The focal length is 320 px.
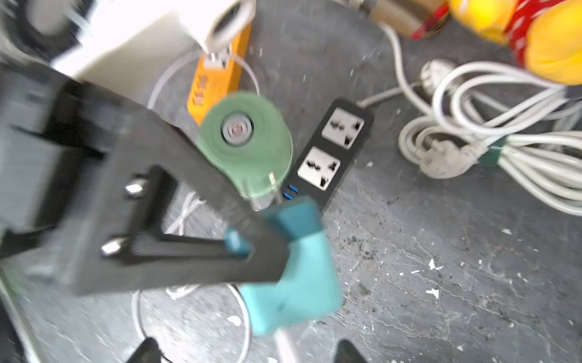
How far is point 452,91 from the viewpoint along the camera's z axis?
350mm

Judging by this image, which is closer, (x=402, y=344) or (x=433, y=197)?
(x=402, y=344)

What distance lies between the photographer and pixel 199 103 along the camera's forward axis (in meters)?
0.380

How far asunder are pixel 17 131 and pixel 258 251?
0.087 meters

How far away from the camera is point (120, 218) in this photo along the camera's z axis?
0.103 metres

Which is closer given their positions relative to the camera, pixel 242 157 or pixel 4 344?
pixel 242 157

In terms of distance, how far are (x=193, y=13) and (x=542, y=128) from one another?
1.253 ft

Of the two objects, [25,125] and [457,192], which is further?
[457,192]

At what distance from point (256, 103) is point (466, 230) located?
0.238m

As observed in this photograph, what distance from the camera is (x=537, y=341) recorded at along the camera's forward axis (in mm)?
311

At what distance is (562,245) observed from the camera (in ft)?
1.085

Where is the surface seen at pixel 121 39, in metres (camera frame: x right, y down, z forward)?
(-0.066, -0.051, 0.114)

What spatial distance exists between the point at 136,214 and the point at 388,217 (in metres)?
0.289

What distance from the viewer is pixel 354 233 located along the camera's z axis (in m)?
0.349

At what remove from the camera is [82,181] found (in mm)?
100

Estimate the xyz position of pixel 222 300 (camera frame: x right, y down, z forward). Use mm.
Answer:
(-76, 120, 340)

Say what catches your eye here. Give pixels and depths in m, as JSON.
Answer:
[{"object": "black power strip", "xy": [334, 149], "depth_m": 0.346}, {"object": "orange strip", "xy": [216, 80], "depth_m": 0.386}, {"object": "mint green grinder", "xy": [244, 144], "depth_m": 0.267}]

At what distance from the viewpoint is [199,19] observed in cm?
12.1
